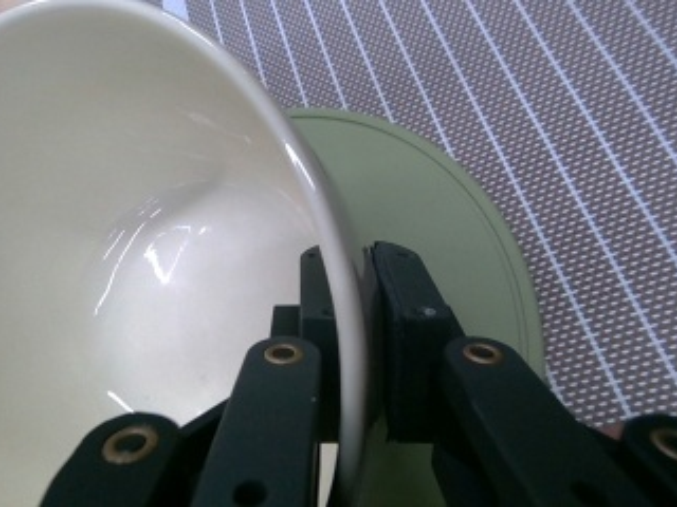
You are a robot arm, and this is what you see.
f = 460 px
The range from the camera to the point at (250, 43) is 18.4 cm.
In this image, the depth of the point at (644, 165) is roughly 12.8 cm.
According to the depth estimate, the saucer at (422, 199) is 13.9 cm from the camera.
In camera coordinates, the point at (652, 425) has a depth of 5.8 cm.
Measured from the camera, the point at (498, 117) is 14.4 cm away.
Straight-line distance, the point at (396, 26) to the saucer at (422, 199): 7.0 cm.
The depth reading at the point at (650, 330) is 11.7 cm.
